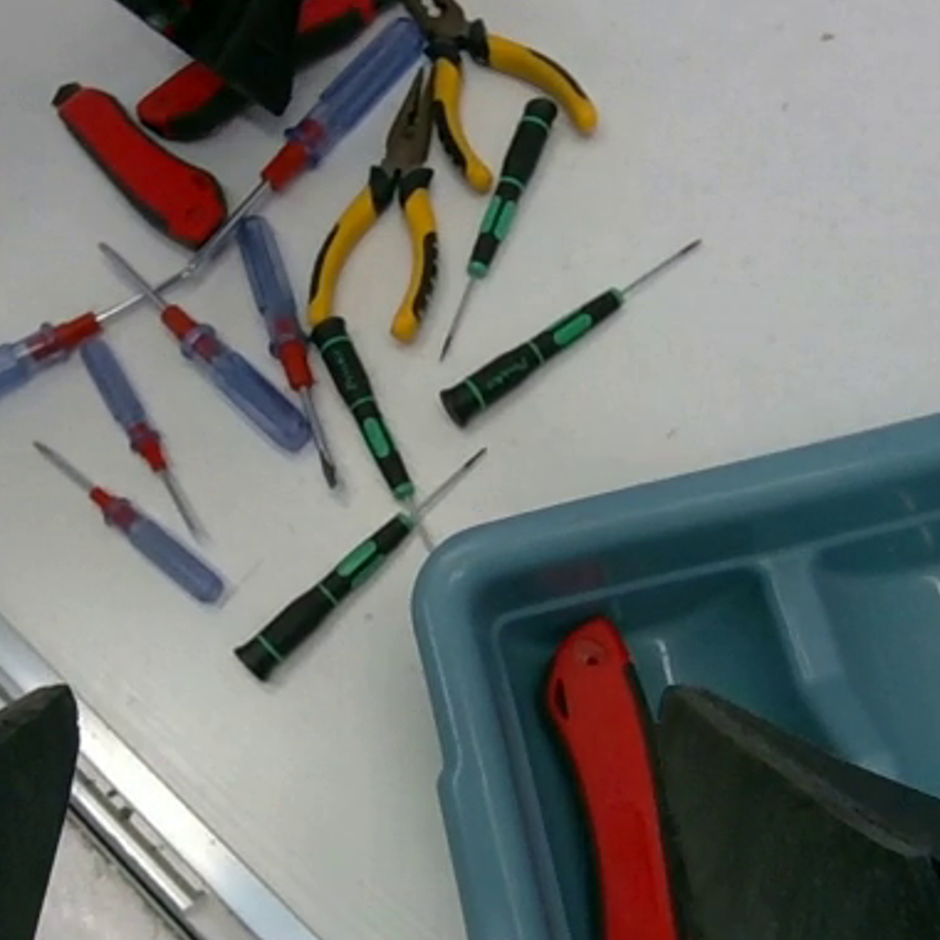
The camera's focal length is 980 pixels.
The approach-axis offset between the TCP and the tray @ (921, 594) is 0.16 metres.
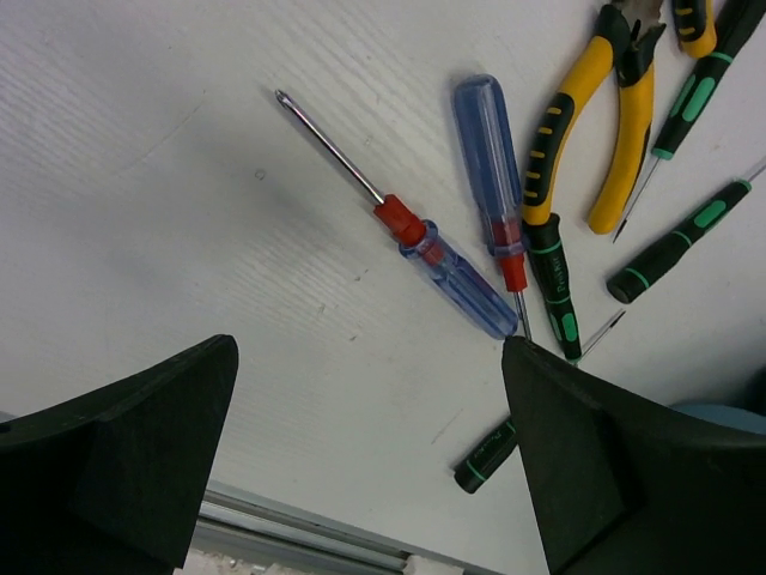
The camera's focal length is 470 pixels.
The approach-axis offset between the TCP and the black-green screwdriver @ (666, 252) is 0.10 metres.
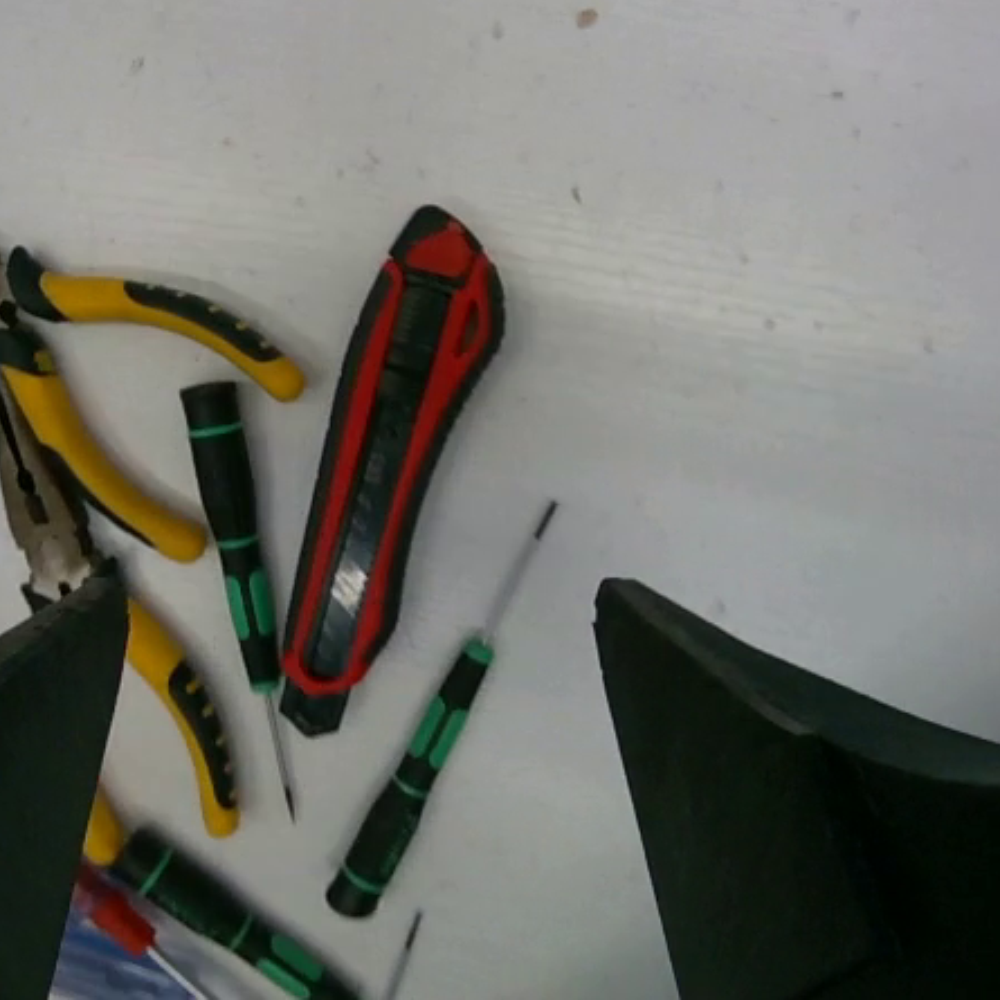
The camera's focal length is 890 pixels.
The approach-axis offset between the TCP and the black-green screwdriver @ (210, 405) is 0.10 metres.
